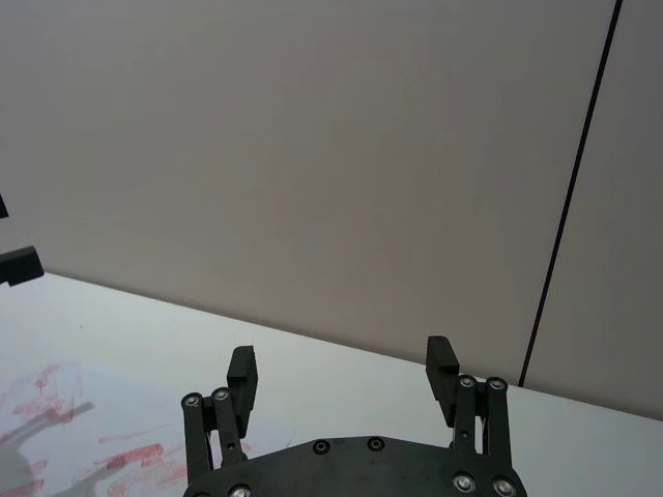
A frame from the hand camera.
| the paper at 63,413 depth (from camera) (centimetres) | 37.8 |
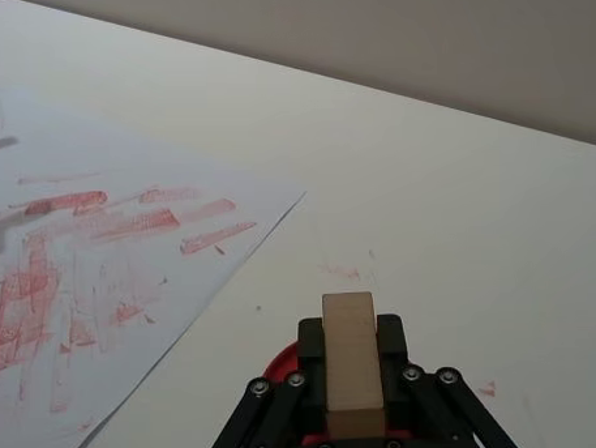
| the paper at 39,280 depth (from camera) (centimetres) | 26.0 |
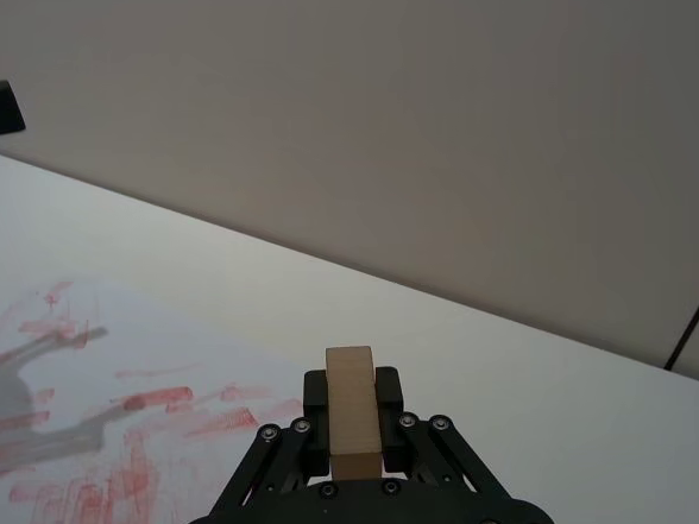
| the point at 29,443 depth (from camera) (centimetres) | 27.0 |
